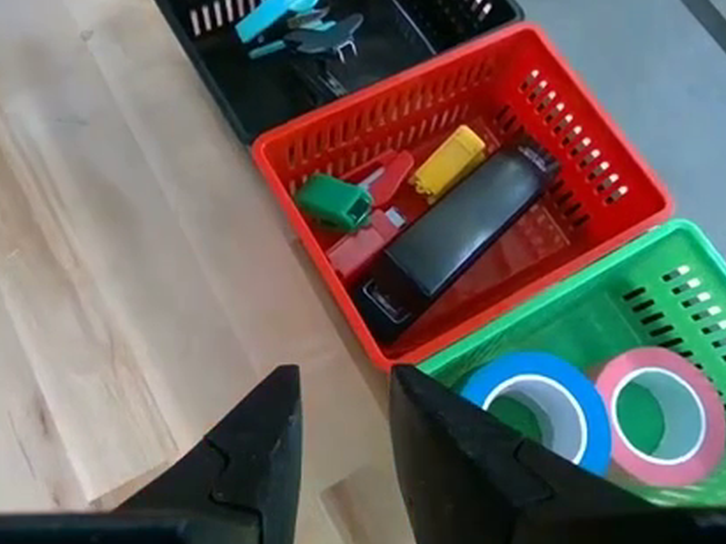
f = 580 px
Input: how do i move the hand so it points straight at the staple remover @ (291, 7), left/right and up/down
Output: Left 1.4 centimeters, up 8.7 centimeters.
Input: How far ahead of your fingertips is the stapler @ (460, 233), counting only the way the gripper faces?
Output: ~13.2 centimeters.
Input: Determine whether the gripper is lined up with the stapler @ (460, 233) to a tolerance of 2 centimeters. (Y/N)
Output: N.
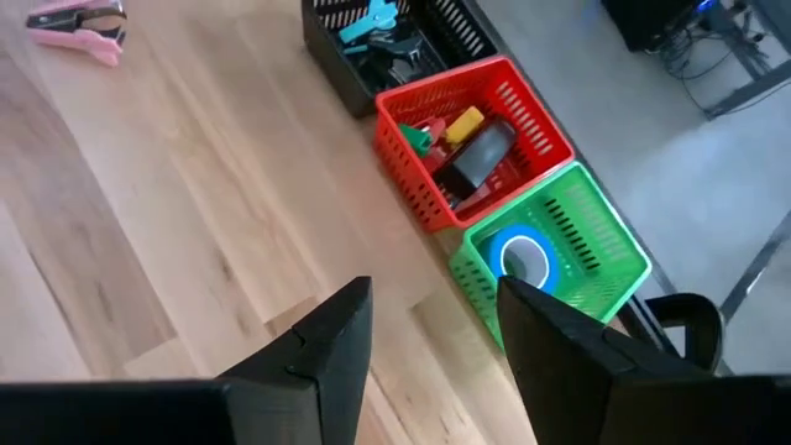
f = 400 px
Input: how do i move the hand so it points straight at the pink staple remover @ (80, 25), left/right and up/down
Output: Left 22.9 centimeters, up 8.6 centimeters.
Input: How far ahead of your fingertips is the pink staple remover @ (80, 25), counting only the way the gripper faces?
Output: ~20.4 centimeters.
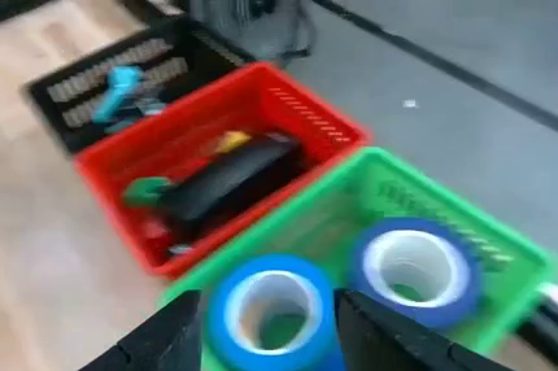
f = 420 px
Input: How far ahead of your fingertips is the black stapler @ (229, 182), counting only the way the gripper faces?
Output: ~14.3 centimeters.
